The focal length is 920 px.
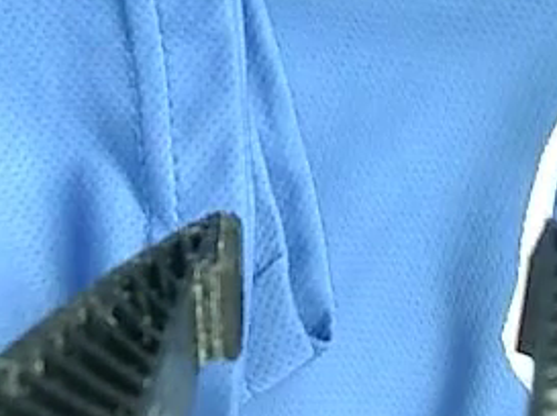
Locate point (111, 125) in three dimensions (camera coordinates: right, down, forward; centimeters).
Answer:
(-2.8, -1.4, 15.5)

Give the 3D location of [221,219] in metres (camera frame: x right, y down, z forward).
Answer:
(-0.008, 0.002, 0.133)

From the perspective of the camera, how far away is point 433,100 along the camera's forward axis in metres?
0.168

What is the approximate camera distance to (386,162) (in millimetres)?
168

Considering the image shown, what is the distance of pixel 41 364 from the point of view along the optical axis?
0.102 meters

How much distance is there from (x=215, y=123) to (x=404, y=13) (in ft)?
0.132

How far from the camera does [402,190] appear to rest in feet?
0.556

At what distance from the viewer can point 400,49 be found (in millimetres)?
165

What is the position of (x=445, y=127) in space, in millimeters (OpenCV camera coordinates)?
(31, -15, 169)

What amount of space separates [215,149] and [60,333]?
0.184ft

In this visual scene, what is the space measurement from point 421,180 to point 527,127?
0.071 feet

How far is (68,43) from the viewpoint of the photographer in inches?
6.03

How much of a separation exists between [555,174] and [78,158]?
8.6 centimetres

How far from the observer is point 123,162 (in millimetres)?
156

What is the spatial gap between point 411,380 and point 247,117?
0.059 meters

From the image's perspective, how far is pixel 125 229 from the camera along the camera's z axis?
0.514 ft

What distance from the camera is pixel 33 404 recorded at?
0.317 feet

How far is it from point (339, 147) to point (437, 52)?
25 millimetres
